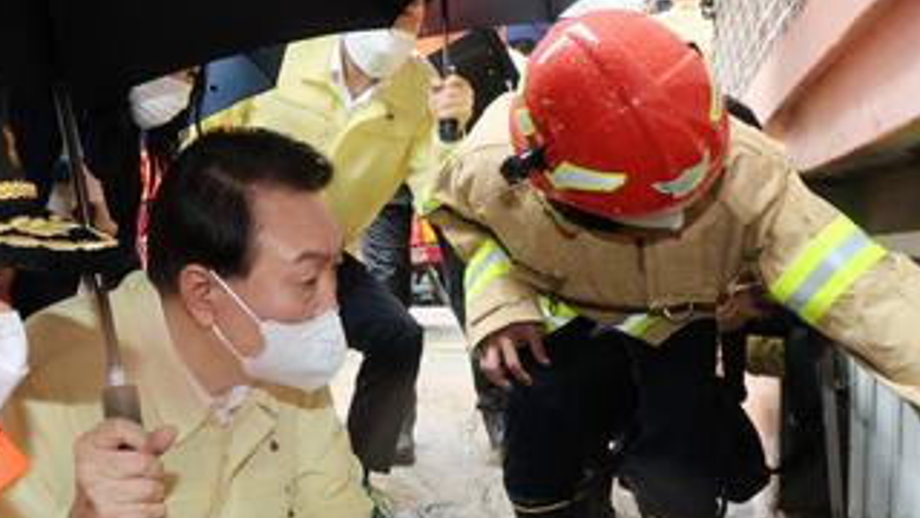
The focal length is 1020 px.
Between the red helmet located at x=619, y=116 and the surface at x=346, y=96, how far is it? 70.7 cm
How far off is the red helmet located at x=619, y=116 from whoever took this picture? 106.7 cm
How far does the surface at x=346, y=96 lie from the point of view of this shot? 165.9 cm
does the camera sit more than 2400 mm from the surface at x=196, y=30 no
